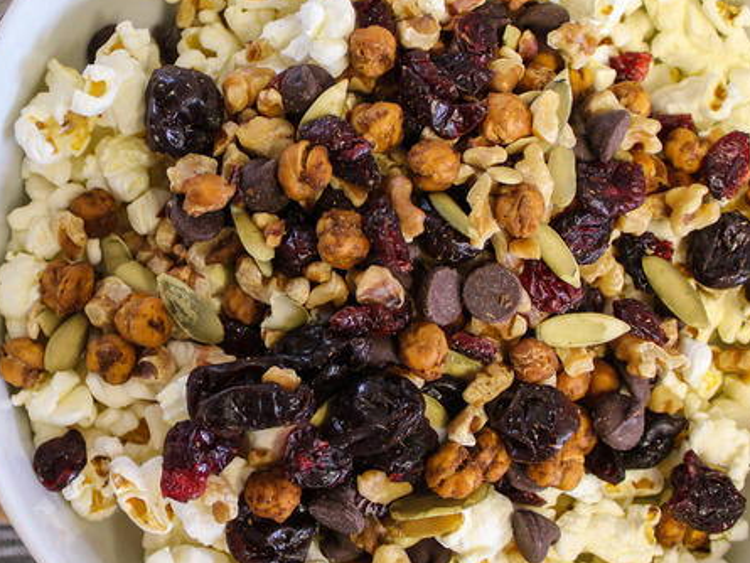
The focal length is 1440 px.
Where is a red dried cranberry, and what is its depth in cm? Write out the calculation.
Location: (535, 422)
Endpoints: (491, 420), (580, 422)
Apparent size = √((580 - 491)² + (422 - 420)²) = 89 px
Physical size ≈ 1.5 cm
Depth = focal length · physical size / apparent size = 1440 · 1.5 / 89 = 24.3 cm
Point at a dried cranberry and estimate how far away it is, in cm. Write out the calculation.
Location: (375, 413)
Endpoints: (319, 434), (422, 395)
Apparent size = √((422 - 319)² + (434 - 395)²) = 110 px
Physical size ≈ 1.8 cm
Depth = focal length · physical size / apparent size = 1440 · 1.8 / 110 = 23.6 cm
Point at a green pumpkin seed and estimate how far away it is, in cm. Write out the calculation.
Location: (580, 329)
Endpoints: (538, 332), (627, 327)
Apparent size = √((627 - 538)² + (332 - 327)²) = 89 px
Physical size ≈ 1.5 cm
Depth = focal length · physical size / apparent size = 1440 · 1.5 / 89 = 24.3 cm
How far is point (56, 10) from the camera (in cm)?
26.0
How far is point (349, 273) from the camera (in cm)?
24.3
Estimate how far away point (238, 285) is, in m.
0.25
